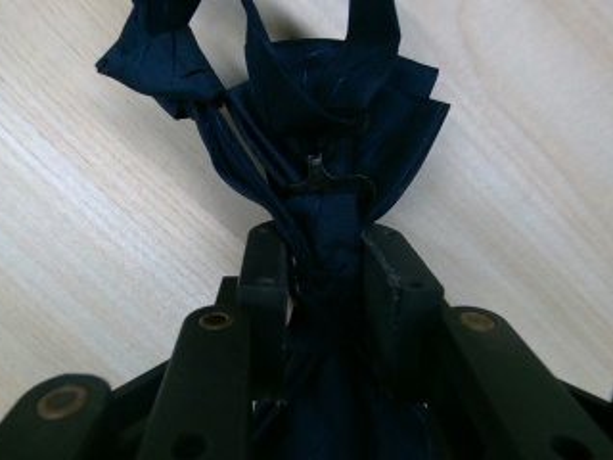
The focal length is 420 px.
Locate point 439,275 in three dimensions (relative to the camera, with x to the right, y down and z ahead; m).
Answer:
(0.039, 0.013, 0.124)

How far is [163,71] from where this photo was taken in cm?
8.3

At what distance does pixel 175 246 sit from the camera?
116 mm

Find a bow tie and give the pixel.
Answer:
(330,106)

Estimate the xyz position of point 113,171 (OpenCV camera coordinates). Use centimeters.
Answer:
(-5.4, -1.6, 11.4)

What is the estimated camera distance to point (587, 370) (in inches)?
5.06

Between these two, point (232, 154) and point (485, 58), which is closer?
point (232, 154)

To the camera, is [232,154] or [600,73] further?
[600,73]

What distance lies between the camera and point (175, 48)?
0.08 m

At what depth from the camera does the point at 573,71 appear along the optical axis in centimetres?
12.0

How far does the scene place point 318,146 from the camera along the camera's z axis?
0.09m

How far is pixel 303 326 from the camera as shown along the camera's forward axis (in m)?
0.10

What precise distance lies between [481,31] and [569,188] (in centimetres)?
5.1

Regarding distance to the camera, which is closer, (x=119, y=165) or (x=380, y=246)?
(x=380, y=246)

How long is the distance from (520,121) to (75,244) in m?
0.13

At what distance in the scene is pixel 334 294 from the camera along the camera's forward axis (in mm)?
94

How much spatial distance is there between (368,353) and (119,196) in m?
0.08

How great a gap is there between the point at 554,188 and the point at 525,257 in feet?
0.07
